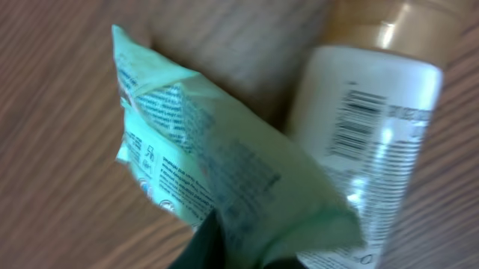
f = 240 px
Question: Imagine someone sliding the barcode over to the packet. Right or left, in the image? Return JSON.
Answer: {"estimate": "left"}

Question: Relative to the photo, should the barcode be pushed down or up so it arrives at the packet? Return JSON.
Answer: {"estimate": "down"}

